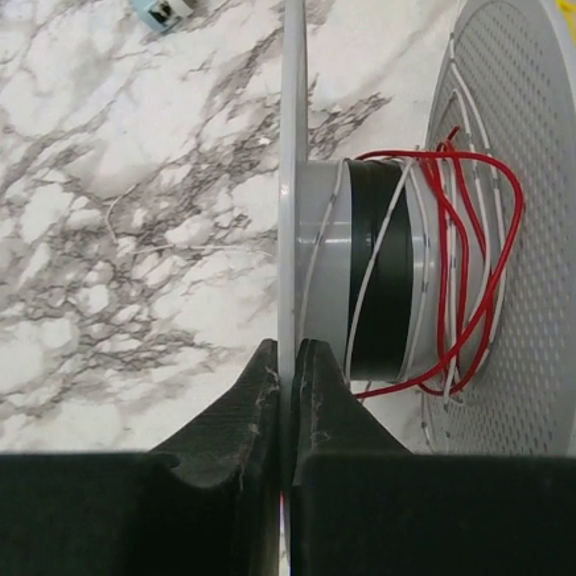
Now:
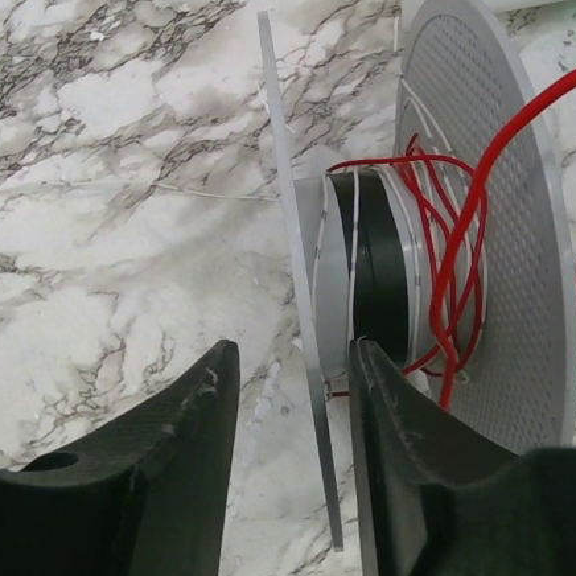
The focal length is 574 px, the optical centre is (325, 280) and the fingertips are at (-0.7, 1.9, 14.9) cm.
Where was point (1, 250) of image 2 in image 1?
[184, 327]
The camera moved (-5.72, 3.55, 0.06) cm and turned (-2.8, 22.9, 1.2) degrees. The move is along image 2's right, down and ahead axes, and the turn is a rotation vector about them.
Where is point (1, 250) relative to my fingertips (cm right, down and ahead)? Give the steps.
Same point in image 1: (184, 327)
Lens distortion: small
Without the rotation = (184, 327) rotated by (2.8, -22.9, -1.2) degrees = (-101, 312)
Shift in x = -101 − 1 = -102 px
Pixels from centre = -101 − 325 = -426 px
Depth = (focal length × move right − pixels from centre × move ahead) ÷ shift = (574 × (-5.72) − (-426) × 0.06) ÷ (-102) = (-3283.28 − (-25.56)) ÷ (-102) = -3257.72 ÷ (-102) = 31.9 cm
Right of the camera = (x − centre x) × depth ÷ focal length = (1 − 325) × 31.9 ÷ 574 = -18.0 cm
Down from the camera = (y − centre y) × depth ÷ focal length = (250 − 280) × 31.9 ÷ 574 = -1.7 cm
Offset = (right, down, depth) − fingertips = (-18.0, -1.7, 31.9) − (-0.7, 1.9, 14.9) = (-17.3, -3.6, 17.0) cm
If I closed now, would that point be between the fingertips? no
